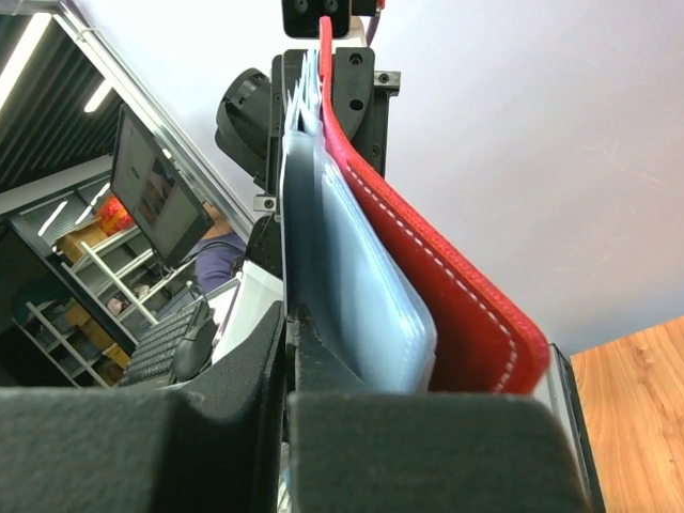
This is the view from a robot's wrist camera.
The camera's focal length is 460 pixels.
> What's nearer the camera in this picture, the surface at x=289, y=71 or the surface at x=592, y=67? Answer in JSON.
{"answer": "surface at x=289, y=71"}
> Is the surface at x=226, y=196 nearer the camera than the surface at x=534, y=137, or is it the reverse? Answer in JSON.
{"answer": "surface at x=534, y=137"}
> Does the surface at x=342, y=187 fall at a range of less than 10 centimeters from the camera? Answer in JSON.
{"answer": false}
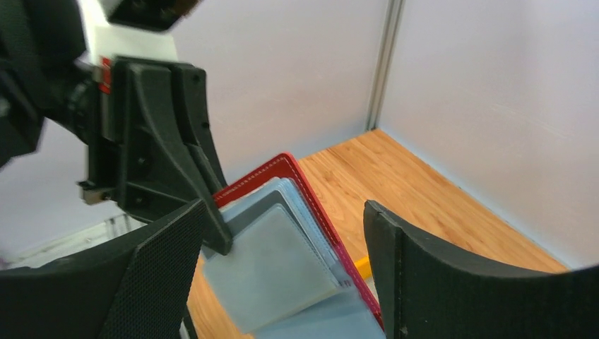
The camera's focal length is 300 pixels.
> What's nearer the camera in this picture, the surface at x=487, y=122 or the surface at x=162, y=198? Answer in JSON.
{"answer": "surface at x=162, y=198"}
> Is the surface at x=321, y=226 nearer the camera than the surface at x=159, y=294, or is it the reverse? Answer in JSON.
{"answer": "surface at x=159, y=294"}
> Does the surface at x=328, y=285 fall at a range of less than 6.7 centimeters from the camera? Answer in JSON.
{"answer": false}
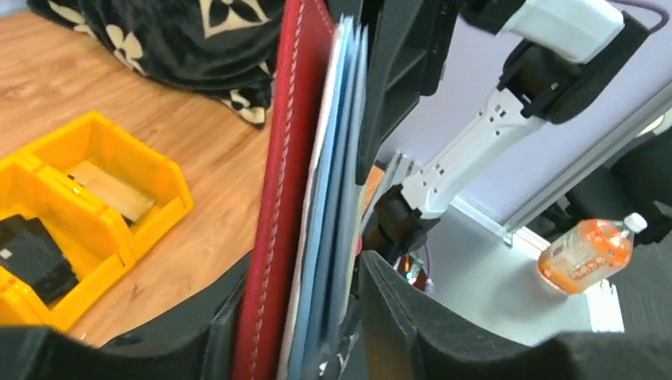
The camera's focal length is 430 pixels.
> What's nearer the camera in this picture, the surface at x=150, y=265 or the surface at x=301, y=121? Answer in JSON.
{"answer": "surface at x=301, y=121"}
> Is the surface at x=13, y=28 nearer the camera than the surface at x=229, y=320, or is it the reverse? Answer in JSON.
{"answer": "surface at x=229, y=320"}
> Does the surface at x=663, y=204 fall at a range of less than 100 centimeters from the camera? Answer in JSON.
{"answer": false}
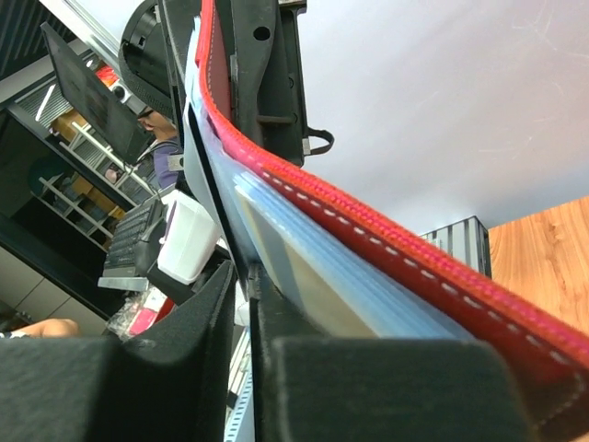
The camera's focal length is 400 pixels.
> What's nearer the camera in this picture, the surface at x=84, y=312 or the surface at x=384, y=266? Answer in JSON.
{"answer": "surface at x=384, y=266"}
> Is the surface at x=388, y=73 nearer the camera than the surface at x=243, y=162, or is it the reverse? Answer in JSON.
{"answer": "surface at x=243, y=162"}
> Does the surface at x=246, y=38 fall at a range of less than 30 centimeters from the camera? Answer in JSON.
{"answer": true}
